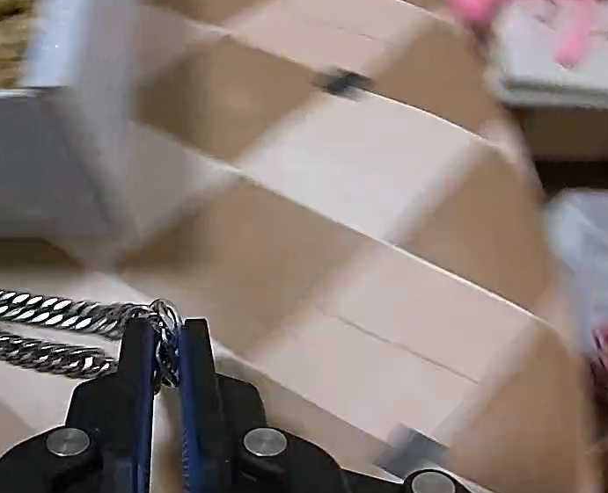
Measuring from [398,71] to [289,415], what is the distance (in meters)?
0.121

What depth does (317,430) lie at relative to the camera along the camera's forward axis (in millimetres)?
138

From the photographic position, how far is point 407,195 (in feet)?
0.543

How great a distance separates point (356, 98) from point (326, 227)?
0.161 ft

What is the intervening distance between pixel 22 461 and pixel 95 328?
8.3cm

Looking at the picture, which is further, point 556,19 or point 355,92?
point 556,19

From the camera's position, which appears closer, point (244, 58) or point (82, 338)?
point (82, 338)

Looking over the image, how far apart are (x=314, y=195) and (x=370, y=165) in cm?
2.1

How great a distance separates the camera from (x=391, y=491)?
0.245 feet

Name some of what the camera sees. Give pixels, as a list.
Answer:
- silver chain (28, 329)

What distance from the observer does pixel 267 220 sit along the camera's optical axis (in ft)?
0.530

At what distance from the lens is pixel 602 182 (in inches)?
26.45

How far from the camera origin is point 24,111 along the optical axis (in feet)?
0.311

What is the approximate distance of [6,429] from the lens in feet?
0.429

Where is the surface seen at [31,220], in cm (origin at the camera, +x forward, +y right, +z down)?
(14.1, -7.8, -0.7)

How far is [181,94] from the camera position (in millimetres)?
178

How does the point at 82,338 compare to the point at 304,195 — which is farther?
the point at 304,195

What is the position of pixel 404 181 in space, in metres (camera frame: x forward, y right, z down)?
(0.167, 0.032, -0.019)
